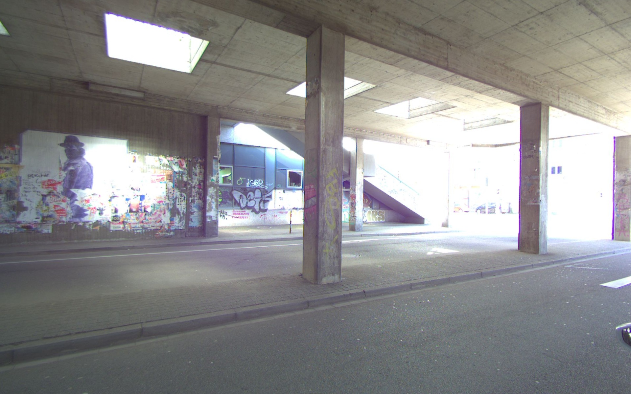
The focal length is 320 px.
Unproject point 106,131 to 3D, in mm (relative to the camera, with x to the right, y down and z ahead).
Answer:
(-6992, -2147, 10703)

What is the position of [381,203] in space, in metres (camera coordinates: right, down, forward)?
(4.24, 0.24, 21.62)

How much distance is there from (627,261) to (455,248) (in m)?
4.03

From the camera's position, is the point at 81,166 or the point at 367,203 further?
the point at 367,203

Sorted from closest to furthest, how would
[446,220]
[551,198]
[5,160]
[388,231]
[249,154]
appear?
[5,160]
[388,231]
[249,154]
[446,220]
[551,198]

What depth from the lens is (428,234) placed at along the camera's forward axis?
14.1 metres

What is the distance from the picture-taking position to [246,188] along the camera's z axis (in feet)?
55.3

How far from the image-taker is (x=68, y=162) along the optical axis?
10.2m

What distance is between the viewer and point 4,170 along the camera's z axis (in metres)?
9.41

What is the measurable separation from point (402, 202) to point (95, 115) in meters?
16.1

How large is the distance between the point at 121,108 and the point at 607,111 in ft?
55.9

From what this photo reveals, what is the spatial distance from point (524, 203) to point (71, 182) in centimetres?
1374

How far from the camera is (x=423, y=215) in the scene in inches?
835

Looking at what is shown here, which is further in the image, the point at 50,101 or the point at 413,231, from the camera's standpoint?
the point at 413,231

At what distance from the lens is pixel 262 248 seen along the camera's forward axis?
9.70 m

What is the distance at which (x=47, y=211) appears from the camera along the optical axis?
9942 mm

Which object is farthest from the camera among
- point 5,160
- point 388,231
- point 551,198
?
point 551,198

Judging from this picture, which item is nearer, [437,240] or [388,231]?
[437,240]

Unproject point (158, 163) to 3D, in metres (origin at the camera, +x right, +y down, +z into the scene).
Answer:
(-5.67, -1.23, 11.53)

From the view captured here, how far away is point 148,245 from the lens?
33.7 ft

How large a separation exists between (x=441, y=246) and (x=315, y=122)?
7.03 meters

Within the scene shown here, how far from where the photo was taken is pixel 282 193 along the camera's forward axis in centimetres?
1796

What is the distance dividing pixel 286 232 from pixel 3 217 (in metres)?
8.90
